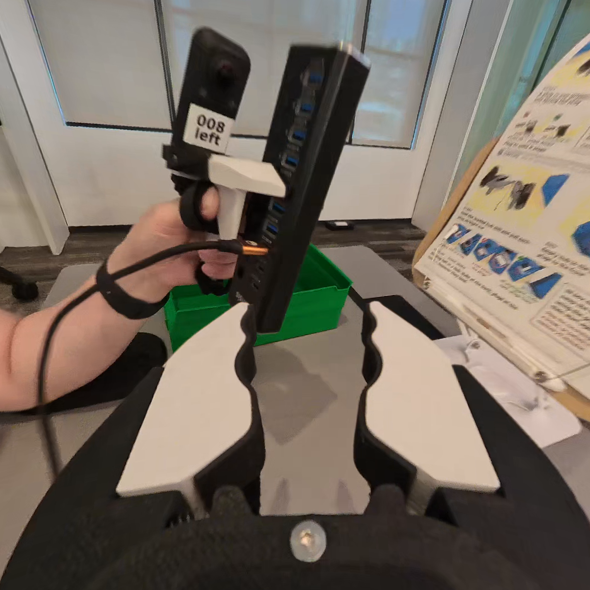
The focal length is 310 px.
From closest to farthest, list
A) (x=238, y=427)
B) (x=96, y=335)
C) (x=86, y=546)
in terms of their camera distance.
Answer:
1. (x=86, y=546)
2. (x=238, y=427)
3. (x=96, y=335)

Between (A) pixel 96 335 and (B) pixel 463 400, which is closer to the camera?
(B) pixel 463 400

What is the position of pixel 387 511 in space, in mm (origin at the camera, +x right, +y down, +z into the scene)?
(17, 40, 52)

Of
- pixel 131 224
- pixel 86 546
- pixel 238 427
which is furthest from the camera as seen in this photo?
pixel 131 224

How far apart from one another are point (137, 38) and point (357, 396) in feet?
9.465

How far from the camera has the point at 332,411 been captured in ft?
1.360

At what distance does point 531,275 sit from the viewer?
343mm

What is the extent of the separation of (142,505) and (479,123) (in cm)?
388.1

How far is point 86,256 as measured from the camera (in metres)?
2.353

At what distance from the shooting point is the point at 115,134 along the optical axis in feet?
8.151

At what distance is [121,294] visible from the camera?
30.3 cm

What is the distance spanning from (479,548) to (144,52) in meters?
3.065

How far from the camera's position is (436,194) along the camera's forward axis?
3.289 m

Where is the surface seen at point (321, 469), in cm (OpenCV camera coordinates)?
(3.2, 20.5, 34.2)

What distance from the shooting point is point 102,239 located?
2.617 meters

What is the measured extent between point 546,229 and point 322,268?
0.355 meters

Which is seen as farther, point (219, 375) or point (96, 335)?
point (96, 335)

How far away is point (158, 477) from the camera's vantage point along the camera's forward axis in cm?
6.2

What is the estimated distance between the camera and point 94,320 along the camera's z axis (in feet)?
1.087

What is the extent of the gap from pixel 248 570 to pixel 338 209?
135.32 inches

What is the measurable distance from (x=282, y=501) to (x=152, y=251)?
0.277m

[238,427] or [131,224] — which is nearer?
[238,427]

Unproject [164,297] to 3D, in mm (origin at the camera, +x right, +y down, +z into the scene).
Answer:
(-133, 6, 331)
